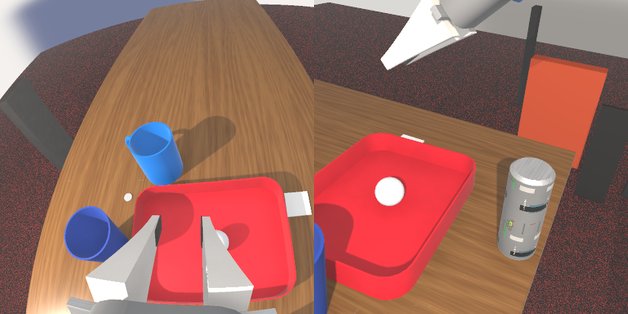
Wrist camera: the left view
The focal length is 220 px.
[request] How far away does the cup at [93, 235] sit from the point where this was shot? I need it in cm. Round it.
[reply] Depth: 39 cm.
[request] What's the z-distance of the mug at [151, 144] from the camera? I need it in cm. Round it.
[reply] Approximately 46 cm.
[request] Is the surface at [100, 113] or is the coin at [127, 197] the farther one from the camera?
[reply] Probably the surface at [100, 113].
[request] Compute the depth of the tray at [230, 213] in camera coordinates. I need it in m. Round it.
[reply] It's 0.37 m away.
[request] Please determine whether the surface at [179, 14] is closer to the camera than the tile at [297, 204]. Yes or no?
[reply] No
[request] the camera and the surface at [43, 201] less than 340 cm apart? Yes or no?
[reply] Yes
